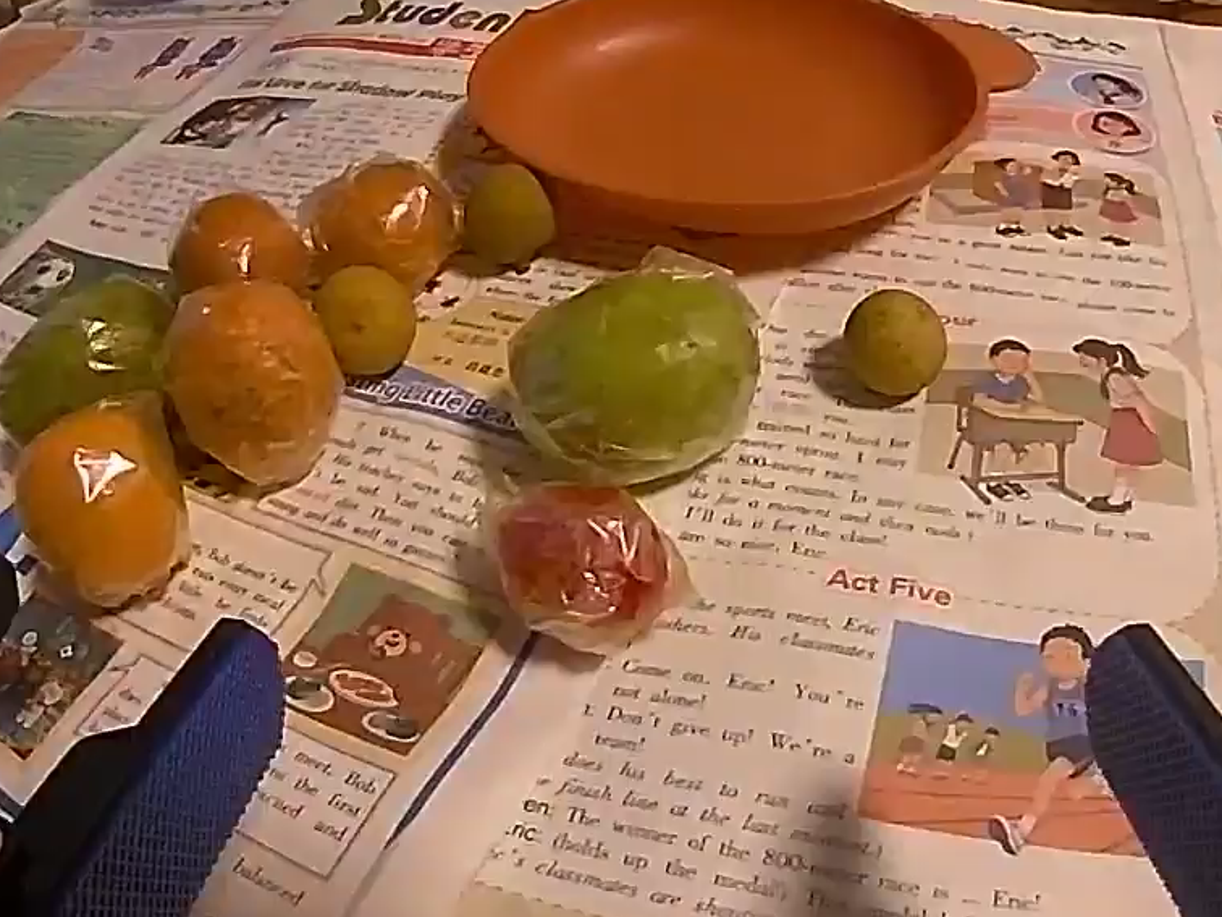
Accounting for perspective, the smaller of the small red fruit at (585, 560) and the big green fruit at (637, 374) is the small red fruit.
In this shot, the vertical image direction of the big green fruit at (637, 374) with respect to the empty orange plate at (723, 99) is down.
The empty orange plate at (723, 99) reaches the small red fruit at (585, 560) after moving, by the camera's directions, 3 cm to the left, 12 cm down and 14 cm back.
